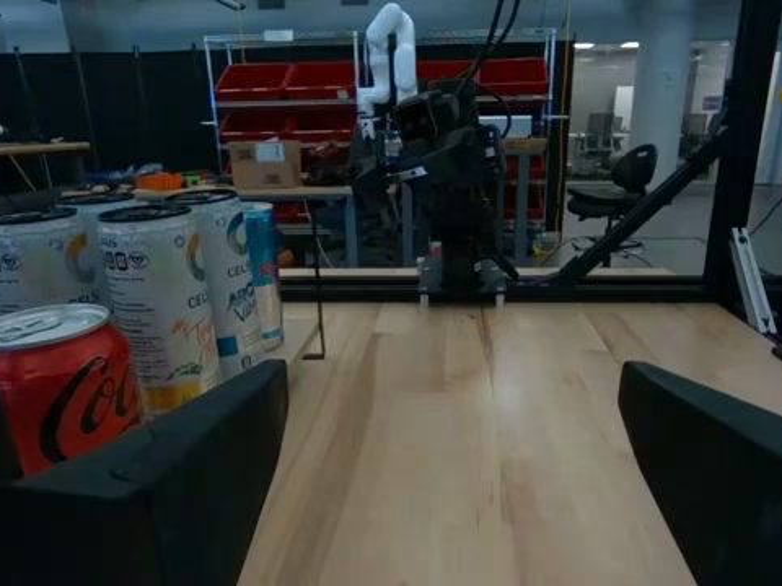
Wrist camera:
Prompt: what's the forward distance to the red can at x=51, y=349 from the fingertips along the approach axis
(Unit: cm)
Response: 9.8 cm

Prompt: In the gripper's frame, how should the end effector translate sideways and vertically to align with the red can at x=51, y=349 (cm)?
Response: left by 16.1 cm; down by 3.8 cm

